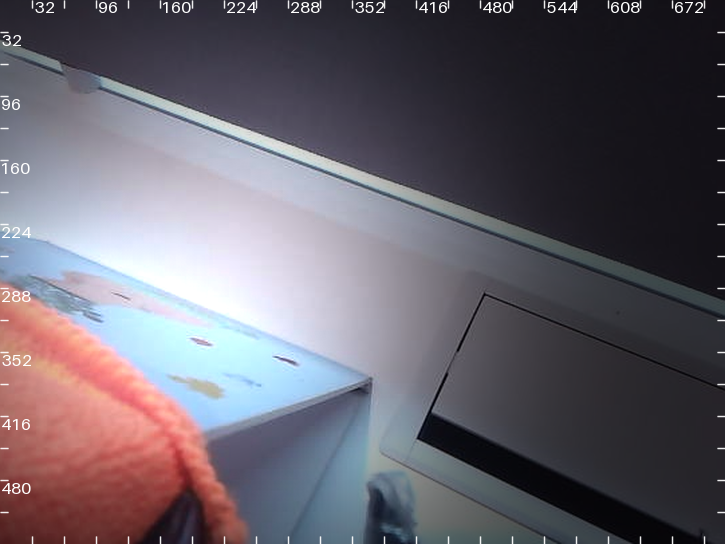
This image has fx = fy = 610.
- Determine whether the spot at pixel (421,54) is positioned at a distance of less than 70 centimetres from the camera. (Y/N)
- Y
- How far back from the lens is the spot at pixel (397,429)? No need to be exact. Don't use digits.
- twenty-eight centimetres
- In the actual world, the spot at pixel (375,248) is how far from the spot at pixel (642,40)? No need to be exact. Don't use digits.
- seventeen centimetres
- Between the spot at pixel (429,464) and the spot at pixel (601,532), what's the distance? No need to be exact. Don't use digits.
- seven centimetres
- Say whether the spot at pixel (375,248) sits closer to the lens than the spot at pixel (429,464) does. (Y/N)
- N
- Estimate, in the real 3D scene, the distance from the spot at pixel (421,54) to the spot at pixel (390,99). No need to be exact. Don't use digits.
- three centimetres
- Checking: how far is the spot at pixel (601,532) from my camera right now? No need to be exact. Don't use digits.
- twenty-six centimetres
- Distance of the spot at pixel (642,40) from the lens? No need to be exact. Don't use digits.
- twenty-four centimetres
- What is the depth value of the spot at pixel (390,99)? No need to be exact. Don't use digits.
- thirty-one centimetres
